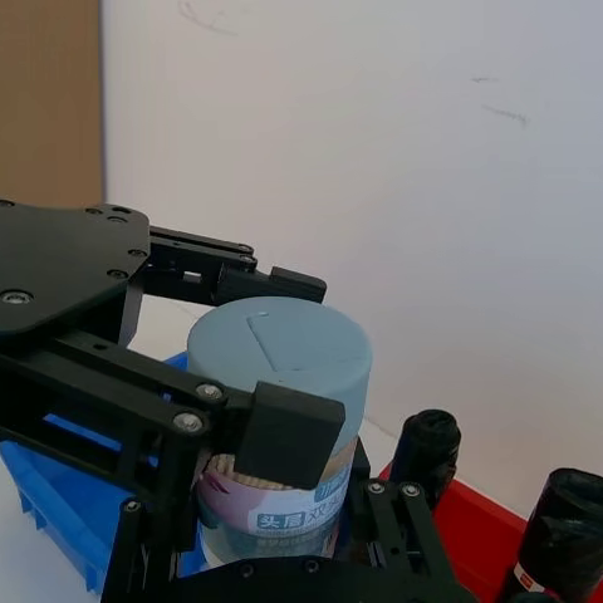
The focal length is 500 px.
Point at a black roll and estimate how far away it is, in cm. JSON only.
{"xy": [427, 449], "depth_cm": 32.7}
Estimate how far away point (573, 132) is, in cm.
36.9
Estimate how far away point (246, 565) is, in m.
0.109
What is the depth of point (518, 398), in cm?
45.5
